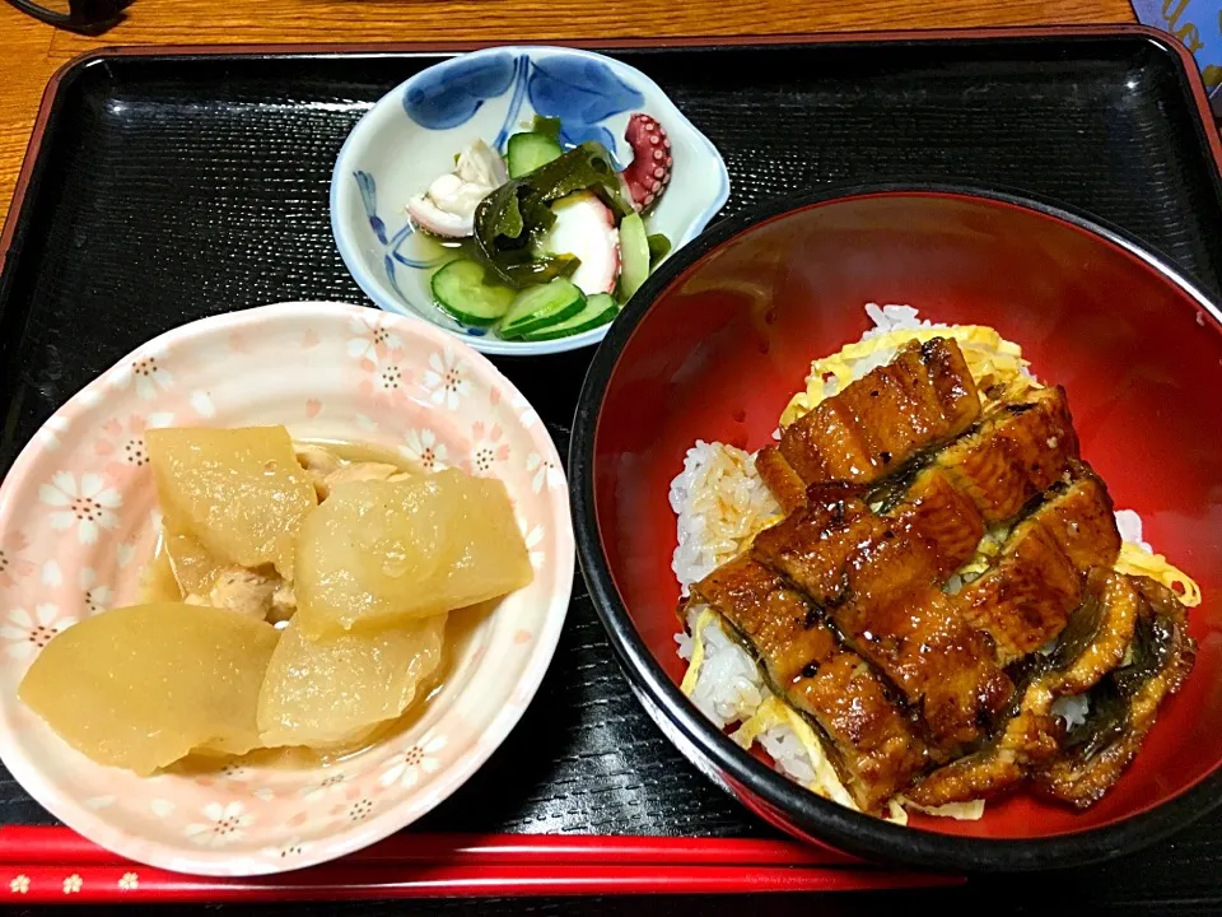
Let me know the depth of the blue and white patterned bowl near [495, 116]. Measure in inches. Answer in a sentence. Answer: The blue and white patterned bowl near [495, 116] sits about 16.1 inches away.
Tell me the distance from the camera to the octopus tentacle slice near [647, 161]. Measure in inches. Tell me briefly. Answer: Estimated at 15.3 inches.
Is the camera closer to pixel [1118, 716] than to pixel [404, 417]? Return a boolean. Answer: true
ok so the cucumber slice near [579, 320] and pixel [978, 452], which one is further away from the camera in this shot
Answer in a sentence. Answer: I'd go with the cucumber slice near [579, 320].
Along the viewing direction, how far away is pixel [191, 357] (inches)? Tell me briefly. Answer: 12.6 inches or so.
What distance separates the octopus tentacle slice near [647, 161] from the cucumber slice near [579, 320] (inches)? Tell me briefly. Answer: 2.6 inches or so.
If you stretched a string from pixel [978, 452] straight to pixel [191, 357], how long would it be (inches)? Tell me briefly. Answer: Looks like 8.3 inches.
How far is the blue and white patterned bowl near [495, 116] from pixel [404, 417] (inches)? Tell me briefly. Answer: About 5.2 inches.
